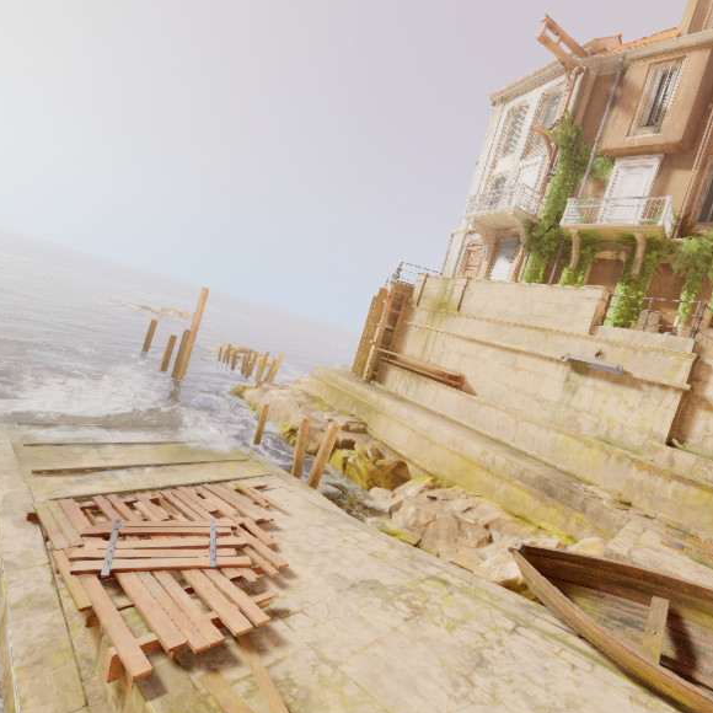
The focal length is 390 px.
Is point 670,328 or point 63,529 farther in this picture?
point 670,328

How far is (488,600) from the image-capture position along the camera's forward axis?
22.8 ft

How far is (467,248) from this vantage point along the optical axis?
23250mm

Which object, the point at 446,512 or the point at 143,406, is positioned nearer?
the point at 446,512

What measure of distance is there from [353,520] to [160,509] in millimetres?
4454

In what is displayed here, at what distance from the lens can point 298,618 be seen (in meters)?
5.70

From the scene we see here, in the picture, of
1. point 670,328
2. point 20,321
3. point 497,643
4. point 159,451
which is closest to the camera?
point 497,643

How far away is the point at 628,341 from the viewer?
11.5 m

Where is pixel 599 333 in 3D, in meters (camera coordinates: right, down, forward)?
(7.38, -0.69, 12.15)

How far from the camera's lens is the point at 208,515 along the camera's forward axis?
26.8ft

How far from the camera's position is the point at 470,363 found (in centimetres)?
1540

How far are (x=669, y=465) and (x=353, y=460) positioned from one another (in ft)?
29.5

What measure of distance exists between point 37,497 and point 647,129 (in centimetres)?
2424

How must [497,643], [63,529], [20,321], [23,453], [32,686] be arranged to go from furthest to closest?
[20,321]
[23,453]
[63,529]
[497,643]
[32,686]

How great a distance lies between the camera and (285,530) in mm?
8562

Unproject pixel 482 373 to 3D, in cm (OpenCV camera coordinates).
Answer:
(472, 62, 1489)

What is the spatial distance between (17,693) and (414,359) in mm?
14923

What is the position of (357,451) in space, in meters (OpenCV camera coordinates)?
(0.01, 3.41, 14.12)

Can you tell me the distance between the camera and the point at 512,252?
67.4ft

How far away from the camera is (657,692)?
5.34 m

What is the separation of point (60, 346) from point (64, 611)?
24.2 meters

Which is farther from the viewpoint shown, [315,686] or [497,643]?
[497,643]

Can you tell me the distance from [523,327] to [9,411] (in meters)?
17.0
